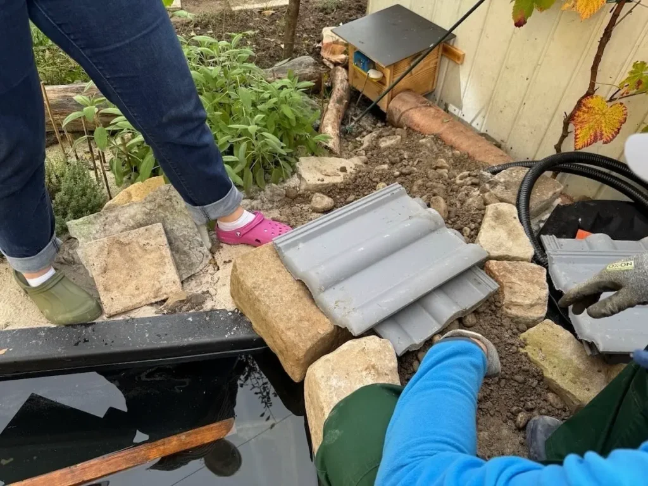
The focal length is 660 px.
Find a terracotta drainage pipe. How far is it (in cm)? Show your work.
Pixel: (442, 127)
Opposite edges: (392, 101), (511, 161)
Apparent size = sqrt((511 - 392)^2 + (161 - 101)^2) = 133 px
Real size: about 47.6 cm
Depth = focal length * real size / apparent size = 660 * 47.6 / 133 = 236.2 cm
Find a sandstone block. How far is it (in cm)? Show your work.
Pixel: (281, 311)
Opposite edges: (242, 254), (318, 358)
Apparent size = sqrt((318 - 242)^2 + (358 - 254)^2) = 129 px
Real size: about 32.4 cm
Depth = focal length * real size / apparent size = 660 * 32.4 / 129 = 165.8 cm
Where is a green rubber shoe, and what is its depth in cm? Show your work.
Pixel: (61, 300)
Opposite edges: (14, 277), (100, 316)
Apparent size = sqrt((100 - 14)^2 + (316 - 277)^2) = 94 px
Real size: about 24.8 cm
Depth = focal length * real size / apparent size = 660 * 24.8 / 94 = 174.1 cm
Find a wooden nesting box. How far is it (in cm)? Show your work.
Pixel: (393, 52)
Opposite edges: (348, 52), (460, 52)
Apparent size = 460 - 348 = 112 px
Real size: about 41.3 cm
Depth = focal length * real size / apparent size = 660 * 41.3 / 112 = 243.4 cm
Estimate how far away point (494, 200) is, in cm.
199.0
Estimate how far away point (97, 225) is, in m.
1.875
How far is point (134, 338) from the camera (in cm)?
172.1
